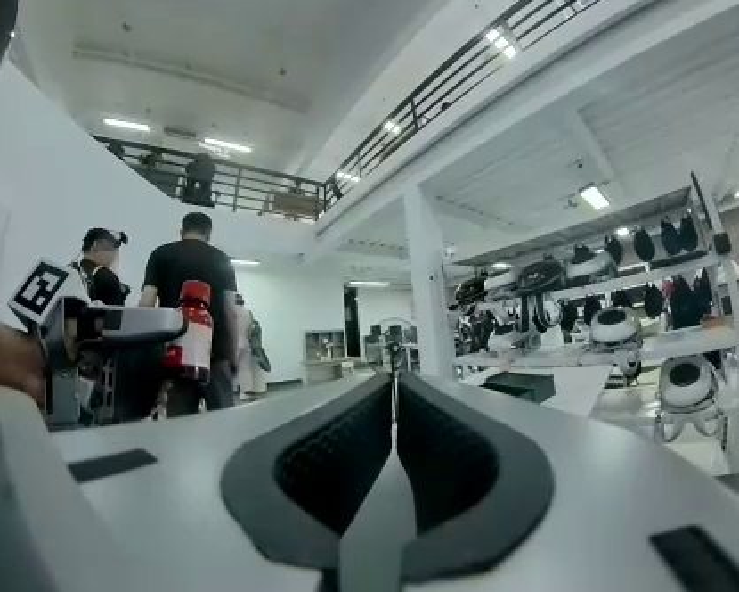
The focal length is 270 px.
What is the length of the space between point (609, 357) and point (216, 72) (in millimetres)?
6470

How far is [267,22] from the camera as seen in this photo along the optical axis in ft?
8.881

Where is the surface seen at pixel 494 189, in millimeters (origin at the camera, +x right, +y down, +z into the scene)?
(1518, -1265, 2901)

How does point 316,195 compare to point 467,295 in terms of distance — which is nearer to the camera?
point 467,295

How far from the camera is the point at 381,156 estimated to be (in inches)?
131.61

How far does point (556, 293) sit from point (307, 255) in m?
4.379

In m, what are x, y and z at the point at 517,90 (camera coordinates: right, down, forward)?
(1.012, -1.397, 1.358)

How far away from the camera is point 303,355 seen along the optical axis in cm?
535.5

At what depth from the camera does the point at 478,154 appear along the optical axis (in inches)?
72.28

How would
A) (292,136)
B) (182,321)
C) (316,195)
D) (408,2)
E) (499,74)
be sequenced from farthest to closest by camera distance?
(292,136) → (316,195) → (408,2) → (499,74) → (182,321)

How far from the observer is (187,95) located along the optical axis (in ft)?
13.126

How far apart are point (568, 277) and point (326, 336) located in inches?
189.36

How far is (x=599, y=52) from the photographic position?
0.836 metres

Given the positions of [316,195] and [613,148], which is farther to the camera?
[316,195]

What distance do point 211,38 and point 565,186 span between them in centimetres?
585.5

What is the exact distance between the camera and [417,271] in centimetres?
233.9

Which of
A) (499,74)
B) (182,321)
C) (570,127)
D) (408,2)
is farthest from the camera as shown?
(408,2)

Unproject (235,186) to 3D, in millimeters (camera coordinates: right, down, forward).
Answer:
(-2175, -1672, 3900)

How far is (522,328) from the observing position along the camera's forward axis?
158.1cm

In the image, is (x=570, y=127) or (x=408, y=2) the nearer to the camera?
(x=570, y=127)

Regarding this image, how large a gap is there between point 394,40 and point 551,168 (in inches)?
113.62

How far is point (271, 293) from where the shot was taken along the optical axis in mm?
5230

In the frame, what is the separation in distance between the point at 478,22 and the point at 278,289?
19.918 feet
